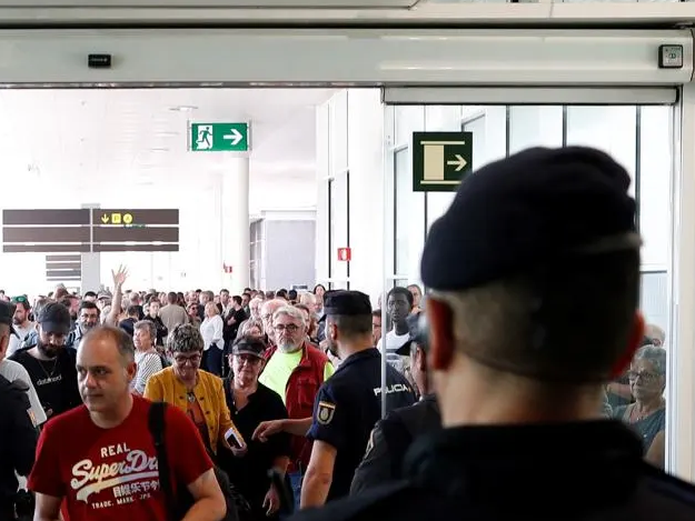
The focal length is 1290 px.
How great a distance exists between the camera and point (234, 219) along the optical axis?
30.5m

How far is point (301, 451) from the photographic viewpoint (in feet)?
23.1

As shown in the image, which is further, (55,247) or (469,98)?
(55,247)

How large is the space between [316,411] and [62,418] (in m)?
1.65

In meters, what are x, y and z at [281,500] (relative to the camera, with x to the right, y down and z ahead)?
(-0.35, 1.27, 6.84)

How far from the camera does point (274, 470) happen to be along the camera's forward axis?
690 cm

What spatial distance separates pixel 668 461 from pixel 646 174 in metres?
1.26

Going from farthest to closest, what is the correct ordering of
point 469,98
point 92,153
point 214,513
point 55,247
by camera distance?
point 55,247 > point 92,153 > point 469,98 > point 214,513

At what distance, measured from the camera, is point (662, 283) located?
5.50 meters

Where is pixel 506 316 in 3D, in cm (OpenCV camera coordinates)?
(15, 6, 134)

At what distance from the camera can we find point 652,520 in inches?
51.9

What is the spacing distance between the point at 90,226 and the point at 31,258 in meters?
4.44

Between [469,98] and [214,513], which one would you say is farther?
[469,98]

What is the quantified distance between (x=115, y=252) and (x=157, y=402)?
39492mm

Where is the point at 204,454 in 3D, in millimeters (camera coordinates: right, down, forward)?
(-485, 660, 4343)

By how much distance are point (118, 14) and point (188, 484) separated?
5.97 feet

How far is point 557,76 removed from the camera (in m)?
5.13

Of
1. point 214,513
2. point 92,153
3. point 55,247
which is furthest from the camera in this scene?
point 55,247

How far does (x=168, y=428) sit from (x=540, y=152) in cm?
304

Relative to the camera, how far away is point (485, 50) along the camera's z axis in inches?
200

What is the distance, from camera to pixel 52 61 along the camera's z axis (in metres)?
4.85

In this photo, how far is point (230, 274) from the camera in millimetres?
32646
